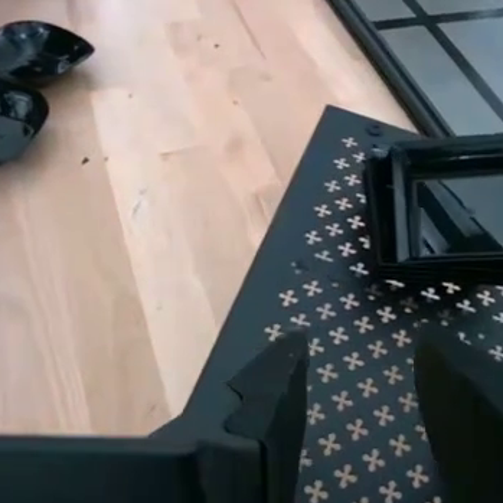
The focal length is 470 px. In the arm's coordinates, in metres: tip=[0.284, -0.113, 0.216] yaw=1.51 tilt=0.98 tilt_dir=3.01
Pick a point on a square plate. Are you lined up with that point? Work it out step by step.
Square plate: at (469, 209)
Spot straight below the gripper: (321, 426)
Error right in the picture ≈ 0.056 m
Error up in the picture ≈ 0.079 m
Picture right, in the arm's axes = (cos(yaw), sin(yaw)) = (cos(1.51), sin(1.51)) = (0.061, 0.998)
Picture up, in the arm's axes = (-sin(yaw), cos(yaw)) = (-0.998, 0.061)
Move = error right × picture right + error up × picture up = 0.056 × (0.061, 0.998) + 0.079 × (-0.998, 0.061) = (-0.075, 0.061) m
New position = tip + move = (0.284, -0.113) + (-0.075, 0.061) = (0.209, -0.052) m
Length of the move = √((-0.075)² + 0.061²) = 0.097 m
Lined up (within 0.02 m)? 0.097 ≥ 0.02, so no
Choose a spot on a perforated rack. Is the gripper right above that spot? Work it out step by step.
Perforated rack: at (339, 362)
Spot straight below the gripper: (321, 426)
Error right in the picture ≈ 0.008 m
Error up in the picture ≈ 0.024 m
Picture right, in the arm's axes = (cos(yaw), sin(yaw)) = (cos(1.51), sin(1.51)) = (0.061, 0.998)
Picture up, in the arm's axes = (-sin(yaw), cos(yaw)) = (-0.998, 0.061)
Move = error right × picture right + error up × picture up = 0.008 × (0.061, 0.998) + 0.024 × (-0.998, 0.061) = (-0.023, 0.009) m
New position = tip + move = (0.284, -0.113) + (-0.023, 0.009) = (0.261, -0.104) m
Length of the move = √((-0.023)² + 0.009²) = 0.025 m
Lined up (within 0.02 m)? 0.025 ≥ 0.02, so no
